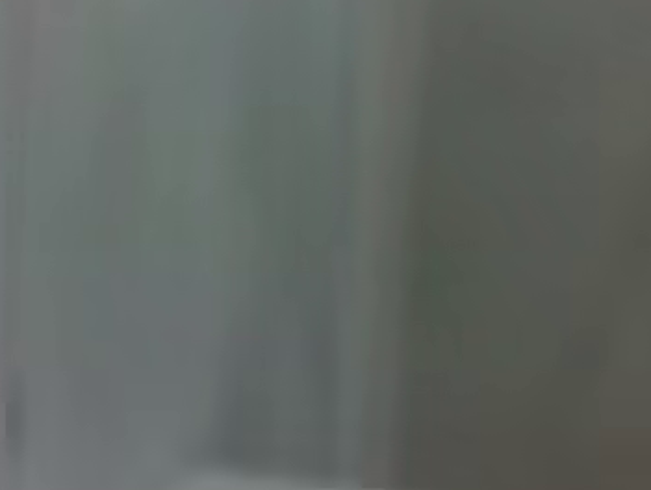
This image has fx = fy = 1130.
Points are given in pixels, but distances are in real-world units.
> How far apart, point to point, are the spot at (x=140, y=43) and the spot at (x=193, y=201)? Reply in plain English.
Measured point to point, the spot at (x=140, y=43) and the spot at (x=193, y=201) are 14.3 cm apart.
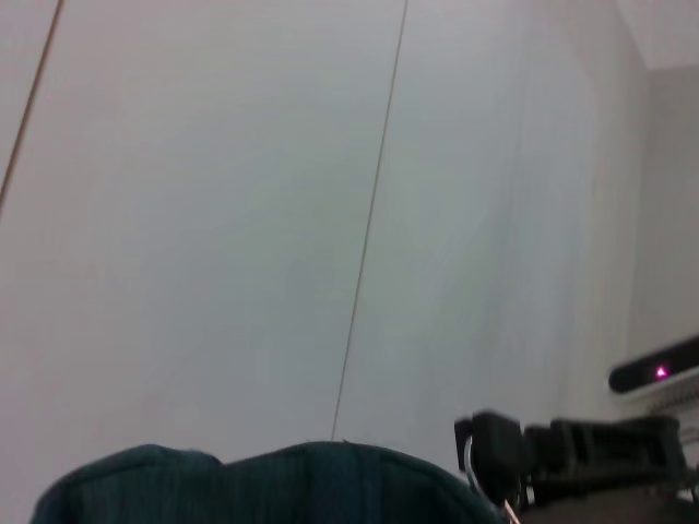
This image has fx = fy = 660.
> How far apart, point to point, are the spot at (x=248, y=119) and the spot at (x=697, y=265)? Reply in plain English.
Measured point to point, the spot at (x=248, y=119) and the spot at (x=697, y=265) are 116.6 cm apart.
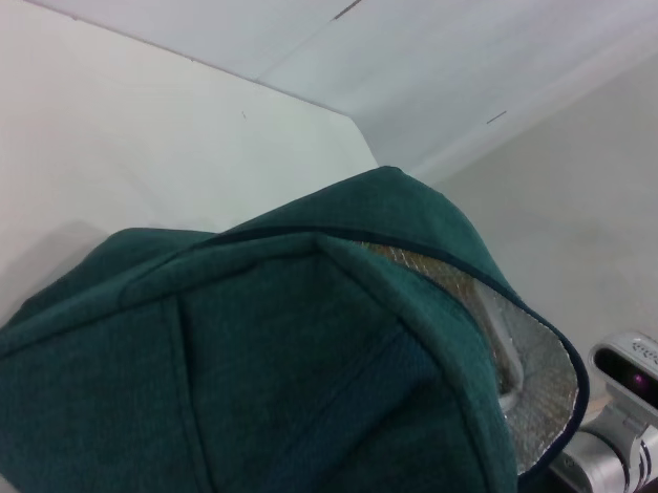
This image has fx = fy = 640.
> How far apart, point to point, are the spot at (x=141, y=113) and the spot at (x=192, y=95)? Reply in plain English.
Measured point to point, the spot at (x=141, y=113) and the spot at (x=192, y=95) are 8.6 cm apart.
